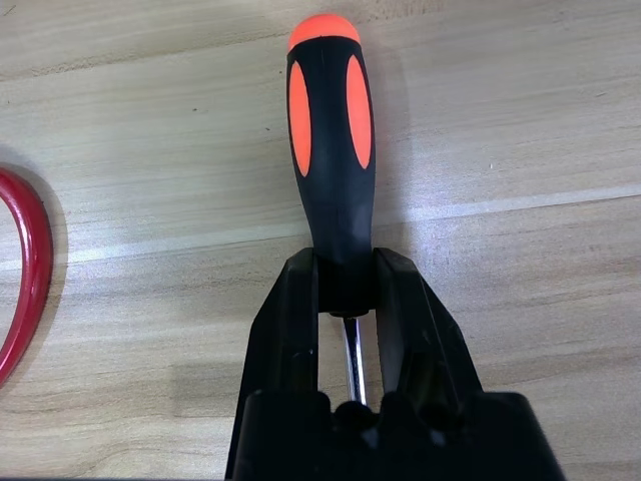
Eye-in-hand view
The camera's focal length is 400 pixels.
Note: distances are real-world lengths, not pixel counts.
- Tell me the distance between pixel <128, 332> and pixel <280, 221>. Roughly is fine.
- 62 millimeters
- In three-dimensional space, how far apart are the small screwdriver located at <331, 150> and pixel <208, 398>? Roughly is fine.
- 85 millimeters
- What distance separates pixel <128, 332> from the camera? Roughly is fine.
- 129 millimeters
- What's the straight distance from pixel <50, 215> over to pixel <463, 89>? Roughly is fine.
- 141 millimeters
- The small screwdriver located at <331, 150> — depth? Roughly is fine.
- 105 millimeters
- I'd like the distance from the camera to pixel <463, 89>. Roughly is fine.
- 121 millimeters
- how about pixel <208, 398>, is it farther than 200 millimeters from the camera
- no
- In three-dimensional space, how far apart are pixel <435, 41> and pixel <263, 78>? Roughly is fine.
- 55 millimeters
